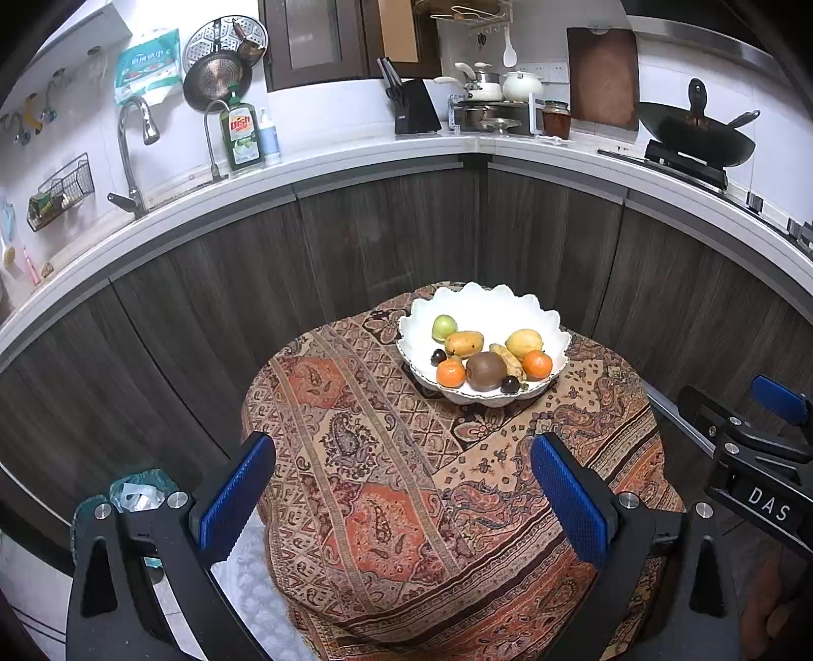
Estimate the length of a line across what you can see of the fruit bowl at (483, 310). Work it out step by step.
True size ≈ 27.1 cm
Opposite edges: (399, 337), (566, 351)
Size in pixels = √((566 - 399)² + (351 - 337)²) = 168 px
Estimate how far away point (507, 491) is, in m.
0.342
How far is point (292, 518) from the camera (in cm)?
33.0
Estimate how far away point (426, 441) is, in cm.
41.8
